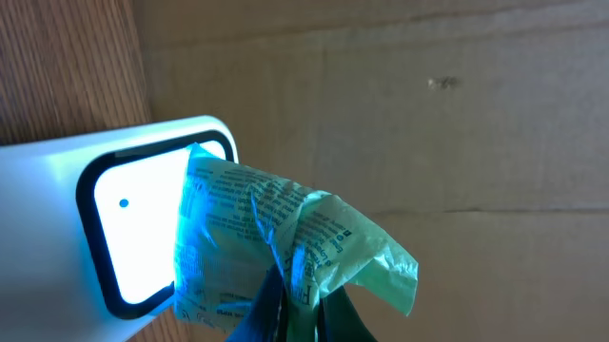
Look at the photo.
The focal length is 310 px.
How far is the spot at pixel (200, 85) to the spot at pixel (304, 213)?
A: 198 millimetres
B: 113 millimetres
-> A
Tell me the distance from the viewpoint to the spot at pixel (519, 25).
A: 107 millimetres
B: 30 millimetres
C: 56 millimetres
D: 204 millimetres
-> D
Estimate the camera's range to the spot at pixel (293, 142).
A: 686 millimetres
B: 411 millimetres
C: 247 millimetres
-> C
